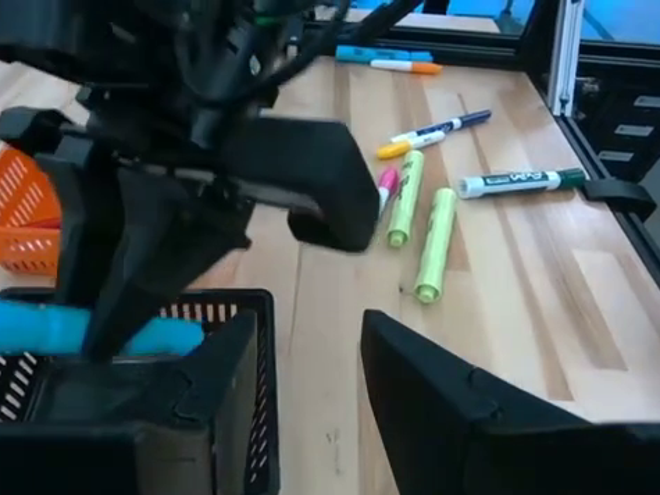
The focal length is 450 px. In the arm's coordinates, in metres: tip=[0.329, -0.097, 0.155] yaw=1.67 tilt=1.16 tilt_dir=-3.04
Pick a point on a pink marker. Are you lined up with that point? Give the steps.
Pink marker: at (389, 175)
Spot straight below the gripper: below the image
Error right in the image ~ 0.095 m
Error up in the image ~ 0.276 m
Image right, in the arm's axes = (cos(yaw), sin(yaw)) = (cos(1.67), sin(1.67)) = (-0.099, 0.995)
Image up, in the arm's axes = (-sin(yaw), cos(yaw)) = (-0.995, -0.099)
Move = error right * image right + error up * image up = 0.095 * (-0.099, 0.995) + 0.276 * (-0.995, -0.099) = (-0.284, 0.067) m
Target = tip + move = (0.329, -0.097) + (-0.284, 0.067) = (0.045, -0.030) m
Length of the move = sqrt((-0.284)**2 + 0.067**2) = 0.292 m
Lined up (within 0.02 m)? 0.292 >= 0.02, so no
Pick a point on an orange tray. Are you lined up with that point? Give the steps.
Orange tray: at (10, 200)
Spot straight below the gripper: below the image
Error right in the image ~ -0.208 m
Error up in the image ~ 0.206 m
Image right, in the arm's axes = (cos(yaw), sin(yaw)) = (cos(1.67), sin(1.67)) = (-0.099, 0.995)
Image up, in the arm's axes = (-sin(yaw), cos(yaw)) = (-0.995, -0.099)
Move = error right * image right + error up * image up = -0.208 * (-0.099, 0.995) + 0.206 * (-0.995, -0.099) = (-0.184, -0.227) m
Target = tip + move = (0.329, -0.097) + (-0.184, -0.227) = (0.145, -0.324) m
Length of the move = sqrt((-0.184)**2 + (-0.227)**2) = 0.292 m
Lined up (within 0.02 m)? 0.292 >= 0.02, so no
